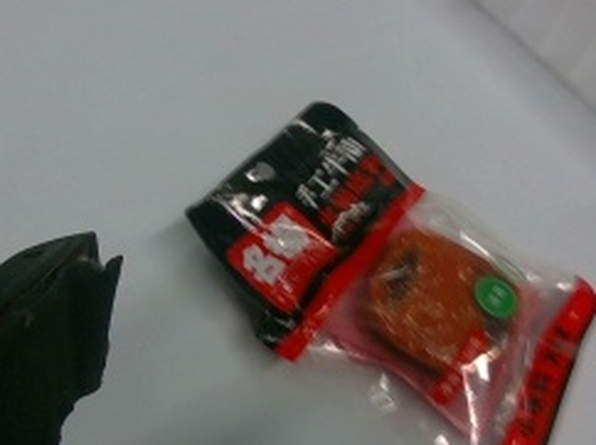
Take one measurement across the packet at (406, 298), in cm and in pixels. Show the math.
True size ≈ 15.1 cm
Endpoints: (237, 169), (554, 411)
Apparent size = √((554 - 237)² + (411 - 169)²) = 399 px
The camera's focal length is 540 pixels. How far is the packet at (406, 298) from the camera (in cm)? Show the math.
Depth = focal length · true size / apparent size = 540 · 15.1 / 399 = 20.4 cm
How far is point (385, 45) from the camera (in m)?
0.31
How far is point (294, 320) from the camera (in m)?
0.20
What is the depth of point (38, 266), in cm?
7.8
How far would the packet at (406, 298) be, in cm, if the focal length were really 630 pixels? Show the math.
Depth = focal length · true size / apparent size = 630 · 15.1 / 399 = 23.8 cm
